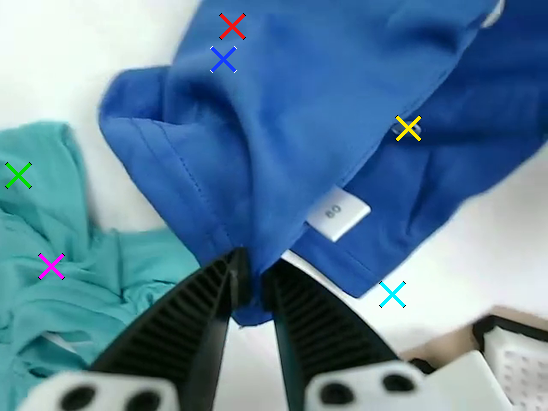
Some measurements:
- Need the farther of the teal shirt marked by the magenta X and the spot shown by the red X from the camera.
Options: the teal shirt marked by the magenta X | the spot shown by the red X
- the teal shirt marked by the magenta X
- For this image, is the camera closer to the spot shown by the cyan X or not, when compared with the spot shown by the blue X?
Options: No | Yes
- No
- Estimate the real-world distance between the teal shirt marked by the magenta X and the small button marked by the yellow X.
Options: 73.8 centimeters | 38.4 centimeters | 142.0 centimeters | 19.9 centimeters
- 19.9 centimeters
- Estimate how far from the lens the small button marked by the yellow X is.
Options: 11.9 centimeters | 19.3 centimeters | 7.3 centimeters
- 19.3 centimeters
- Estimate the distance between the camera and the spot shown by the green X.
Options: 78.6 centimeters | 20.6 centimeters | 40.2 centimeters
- 20.6 centimeters
